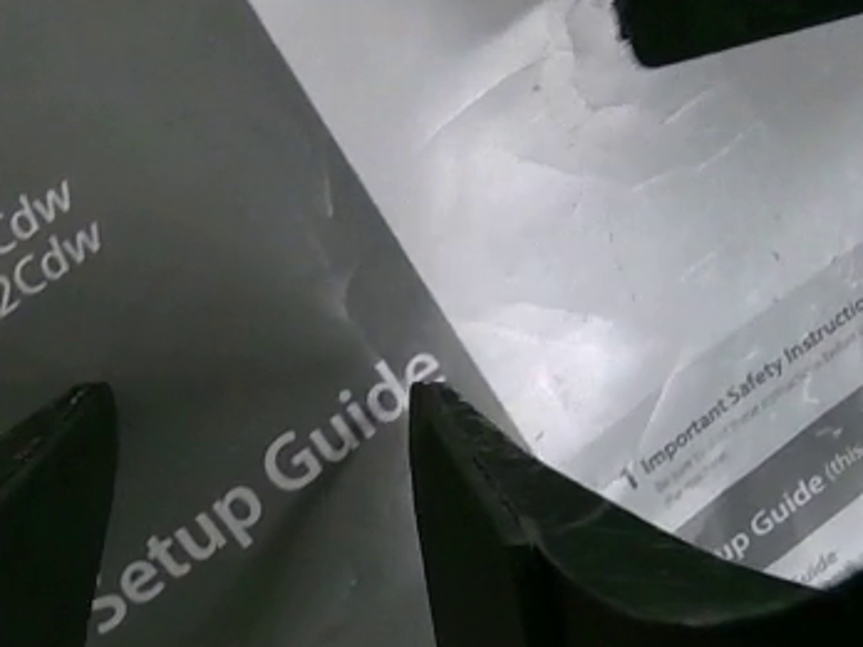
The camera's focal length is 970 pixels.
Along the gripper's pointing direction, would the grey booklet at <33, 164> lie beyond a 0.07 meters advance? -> no
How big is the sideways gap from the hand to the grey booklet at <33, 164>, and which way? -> 0.035 meters to the left
